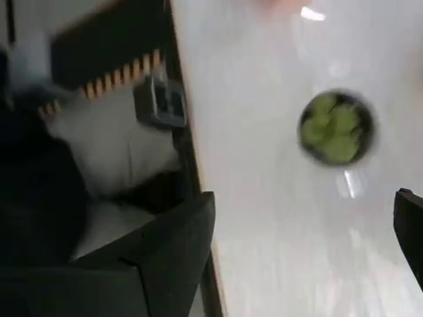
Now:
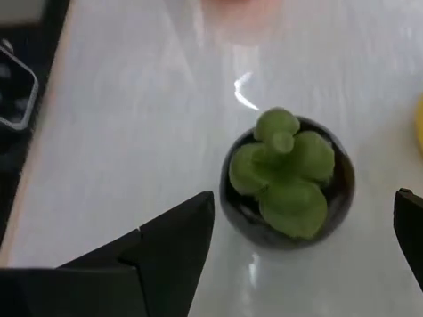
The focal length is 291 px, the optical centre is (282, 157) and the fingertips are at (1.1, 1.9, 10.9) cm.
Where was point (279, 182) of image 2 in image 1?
[326, 137]
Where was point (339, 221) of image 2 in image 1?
[367, 147]
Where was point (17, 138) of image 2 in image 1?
[184, 132]
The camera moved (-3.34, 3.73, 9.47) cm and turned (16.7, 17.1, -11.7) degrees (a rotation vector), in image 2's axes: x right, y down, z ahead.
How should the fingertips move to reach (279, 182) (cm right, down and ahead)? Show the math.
In image 1: (326, 137)
Lens distortion: small
Corrected for the turn = (326, 137) rotated by (-16.7, -17.1, 11.7) degrees = (233, 224)
Parallax in x = 233 - 279 = -46 px
Pixels from centre = 233 - 282 = -49 px
Depth = (focal length * move right - pixels from centre * move ahead) / parallax = (291 * (-3.34) - (-49) * 9.47) / (-46) = (-971.94 - (-464.03)) / (-46) = -507.91 / (-46) = 11.0 cm
Right of the camera = (x - centre x) * depth / focal length = (279 - 282) * 11.0 / 291 = -0.1 cm
Down from the camera = (y - centre y) * depth / focal length = (182 - 157) * 11.0 / 291 = 0.9 cm
From the fingertips = (right, down, depth) - fingertips = (-0.1, 0.9, 11.0) - (1.1, 1.9, 10.9) = (-1.2, -1.0, 0.1) cm
Between the fingers? yes
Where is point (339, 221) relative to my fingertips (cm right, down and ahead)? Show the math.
In image 1: (367, 147)
Lens distortion: small
Corrected for the turn = (367, 147) rotated by (-16.7, -17.1, 11.7) degrees = (271, 241)
Parallax in x = 271 - 339 = -68 px
Pixels from centre = 271 - 282 = -11 px
Depth = (focal length * move right - pixels from centre * move ahead) / parallax = (291 * (-3.34) - (-11) * 9.47) / (-68) = (-971.94 - (-104.17)) / (-68) = -867.77 / (-68) = 12.8 cm
Right of the camera = (x - centre x) * depth / focal length = (339 - 282) * 12.8 / 291 = 2.5 cm
Down from the camera = (y - centre y) * depth / focal length = (221 - 157) * 12.8 / 291 = 2.8 cm
From the fingertips = (right, down, depth) - fingertips = (2.5, 2.8, 12.8) - (1.1, 1.9, 10.9) = (1.4, 0.9, 1.9) cm
Between the fingers? maybe
